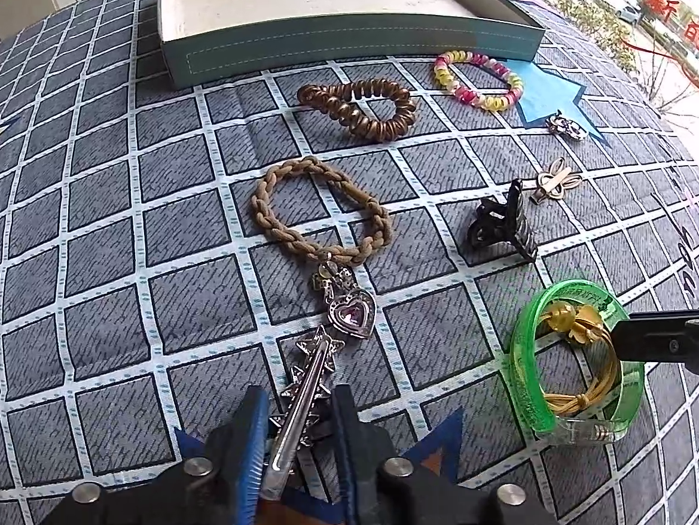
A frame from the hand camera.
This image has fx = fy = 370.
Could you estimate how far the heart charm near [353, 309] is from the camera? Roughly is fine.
Somewhere near 14cm.
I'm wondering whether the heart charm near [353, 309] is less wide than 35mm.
yes
